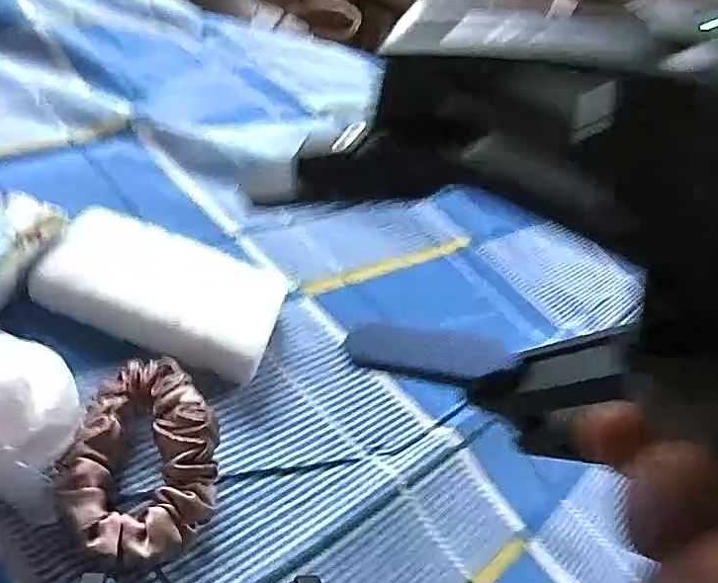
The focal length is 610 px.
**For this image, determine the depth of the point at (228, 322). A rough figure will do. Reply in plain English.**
Looking through the camera, the point at (228, 322) is about 23 cm away.

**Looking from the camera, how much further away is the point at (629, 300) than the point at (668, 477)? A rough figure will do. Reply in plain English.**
The range offset of the point at (629, 300) beyond the point at (668, 477) is 39 cm.

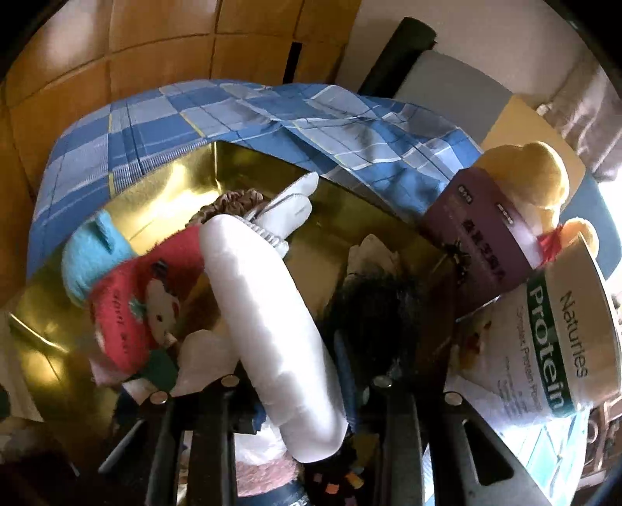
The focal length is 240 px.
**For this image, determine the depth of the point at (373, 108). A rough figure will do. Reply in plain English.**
Looking through the camera, the point at (373, 108) is about 53 cm away.

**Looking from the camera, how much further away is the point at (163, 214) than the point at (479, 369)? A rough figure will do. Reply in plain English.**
The range offset of the point at (163, 214) beyond the point at (479, 369) is 8 cm.

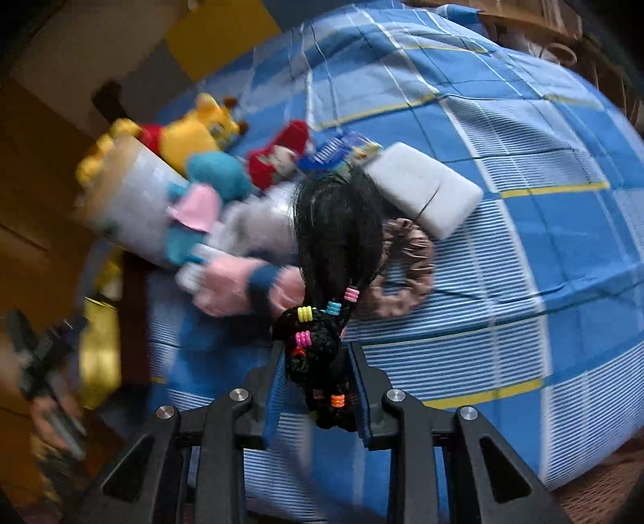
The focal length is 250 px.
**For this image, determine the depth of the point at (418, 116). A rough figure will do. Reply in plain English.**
Looking through the camera, the point at (418, 116) is about 22 cm away.

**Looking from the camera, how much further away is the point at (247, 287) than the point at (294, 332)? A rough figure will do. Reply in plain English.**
The range offset of the point at (247, 287) beyond the point at (294, 332) is 7 cm.

